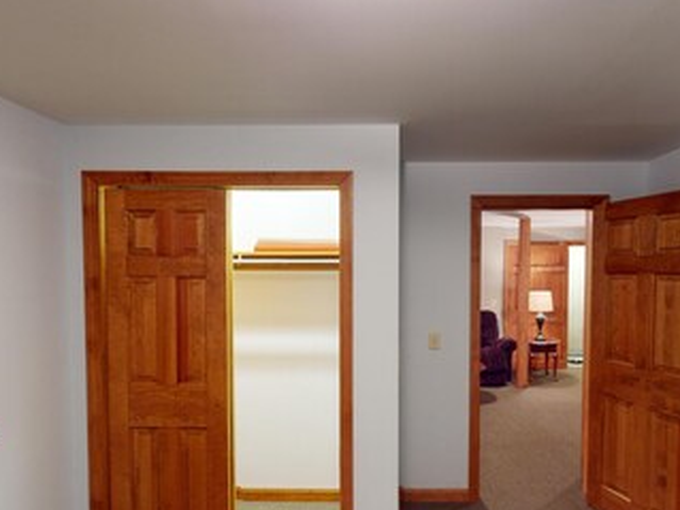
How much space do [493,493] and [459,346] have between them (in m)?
1.11

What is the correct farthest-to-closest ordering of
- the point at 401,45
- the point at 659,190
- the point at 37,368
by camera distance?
1. the point at 659,190
2. the point at 37,368
3. the point at 401,45

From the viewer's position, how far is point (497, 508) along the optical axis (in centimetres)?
348

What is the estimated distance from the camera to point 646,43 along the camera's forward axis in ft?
5.51

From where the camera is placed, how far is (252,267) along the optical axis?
12.4 ft

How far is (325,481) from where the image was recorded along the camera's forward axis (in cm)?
371

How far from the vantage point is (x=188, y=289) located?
2.84m

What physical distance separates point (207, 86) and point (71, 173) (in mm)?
1087

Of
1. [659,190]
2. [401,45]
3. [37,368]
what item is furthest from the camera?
[659,190]

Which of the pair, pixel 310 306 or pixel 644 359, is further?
pixel 310 306

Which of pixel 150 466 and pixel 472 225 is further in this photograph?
pixel 472 225

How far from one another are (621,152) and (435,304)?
153 cm

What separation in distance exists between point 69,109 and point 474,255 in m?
2.48

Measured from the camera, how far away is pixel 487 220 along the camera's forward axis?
7929 millimetres

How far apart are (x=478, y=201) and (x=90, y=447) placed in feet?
8.97

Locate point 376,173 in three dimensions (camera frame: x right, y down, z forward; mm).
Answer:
(194, -391, 2706)

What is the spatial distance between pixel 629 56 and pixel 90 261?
2.57m

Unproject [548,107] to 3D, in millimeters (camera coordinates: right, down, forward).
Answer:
(937, -648, 2378)

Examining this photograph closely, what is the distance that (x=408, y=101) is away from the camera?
236 centimetres

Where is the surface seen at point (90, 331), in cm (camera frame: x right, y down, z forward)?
(-124, 40, 288)

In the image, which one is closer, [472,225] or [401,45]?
[401,45]

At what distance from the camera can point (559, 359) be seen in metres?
8.04

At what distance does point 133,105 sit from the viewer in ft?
8.36
